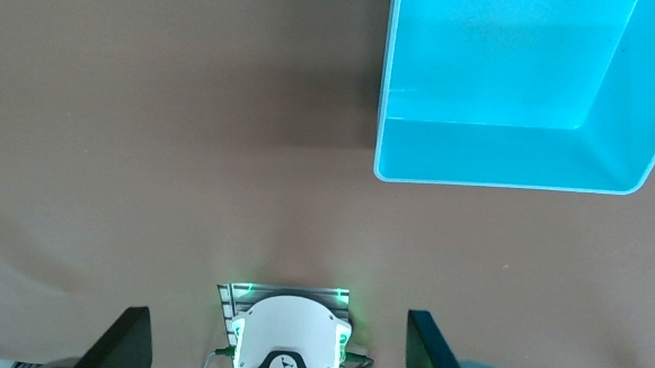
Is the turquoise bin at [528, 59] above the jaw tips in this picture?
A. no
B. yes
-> B.
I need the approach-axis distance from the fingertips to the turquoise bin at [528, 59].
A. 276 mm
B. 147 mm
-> A.
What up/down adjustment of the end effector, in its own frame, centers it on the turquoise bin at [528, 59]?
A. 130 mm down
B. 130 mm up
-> B.
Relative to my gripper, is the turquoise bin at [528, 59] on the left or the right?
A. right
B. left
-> A.
